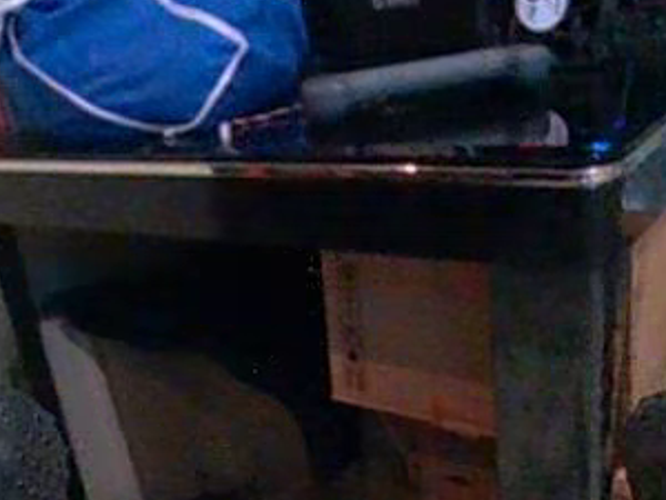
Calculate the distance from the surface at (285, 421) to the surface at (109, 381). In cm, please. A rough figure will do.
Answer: 30
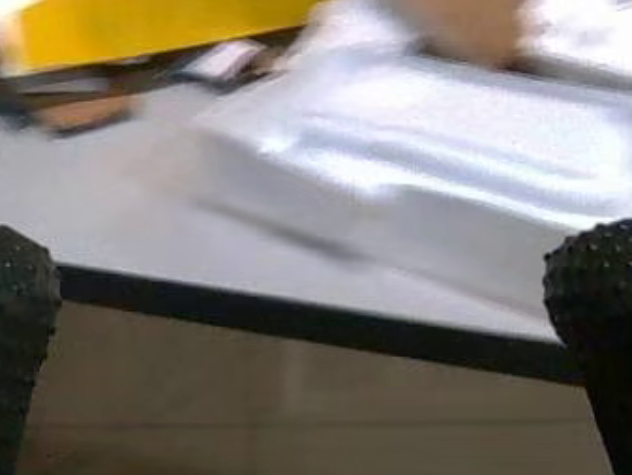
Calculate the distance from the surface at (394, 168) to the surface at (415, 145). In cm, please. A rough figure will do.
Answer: 1
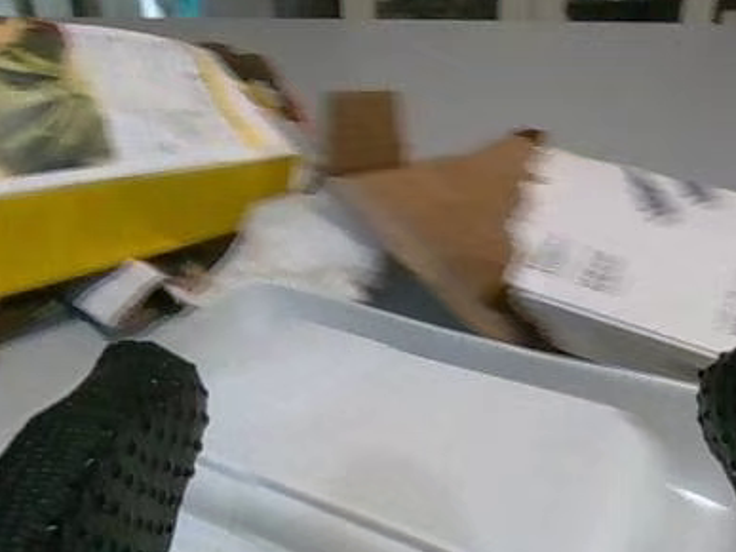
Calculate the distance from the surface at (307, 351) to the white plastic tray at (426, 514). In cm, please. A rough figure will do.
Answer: 6
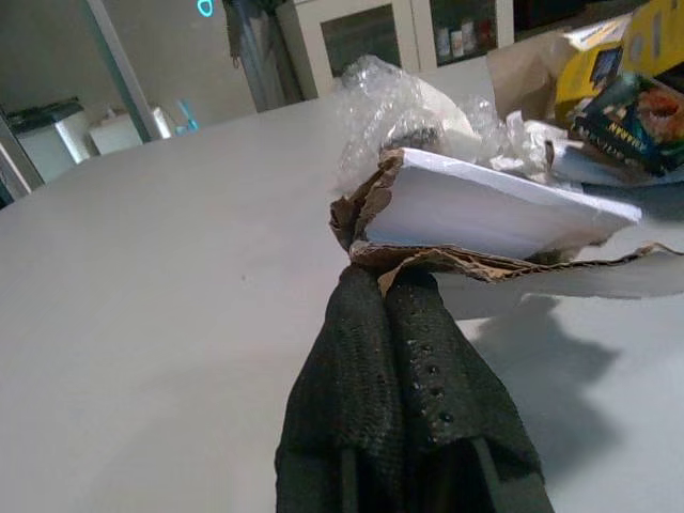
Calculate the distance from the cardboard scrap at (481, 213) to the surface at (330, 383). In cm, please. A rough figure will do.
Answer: 6
